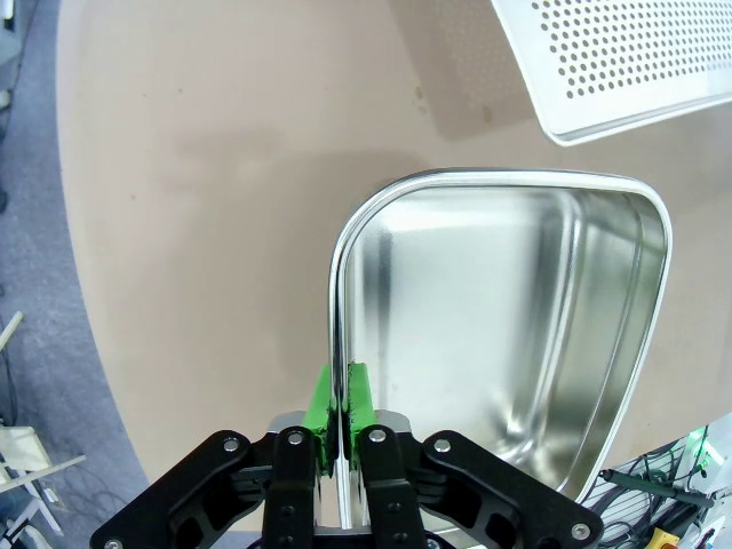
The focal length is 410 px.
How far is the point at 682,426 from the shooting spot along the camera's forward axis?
41.1 cm

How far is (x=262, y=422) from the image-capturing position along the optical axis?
36.6cm

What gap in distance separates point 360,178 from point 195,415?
0.26 m

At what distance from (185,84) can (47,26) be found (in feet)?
4.75

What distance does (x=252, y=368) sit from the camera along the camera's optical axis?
35.2 cm

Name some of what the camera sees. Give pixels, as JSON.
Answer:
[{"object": "perforated tray", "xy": [618, 70]}]

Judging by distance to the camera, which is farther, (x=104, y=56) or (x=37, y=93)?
(x=37, y=93)

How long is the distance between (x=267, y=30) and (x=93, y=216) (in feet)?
0.70

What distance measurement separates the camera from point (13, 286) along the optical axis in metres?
1.23

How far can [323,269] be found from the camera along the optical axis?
13.07 inches

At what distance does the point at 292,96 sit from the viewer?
0.969ft

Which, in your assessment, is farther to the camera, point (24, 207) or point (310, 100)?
point (24, 207)

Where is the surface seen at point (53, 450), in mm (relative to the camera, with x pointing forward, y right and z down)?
(1426, -1395, 764)

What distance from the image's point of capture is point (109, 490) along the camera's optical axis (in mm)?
1488

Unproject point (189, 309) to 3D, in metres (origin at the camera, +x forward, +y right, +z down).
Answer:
(0.334, -0.144, 0.022)

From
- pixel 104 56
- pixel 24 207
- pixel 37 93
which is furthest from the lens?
pixel 24 207

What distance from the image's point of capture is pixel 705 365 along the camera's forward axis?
1.274 feet

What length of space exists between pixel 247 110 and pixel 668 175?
1.308ft
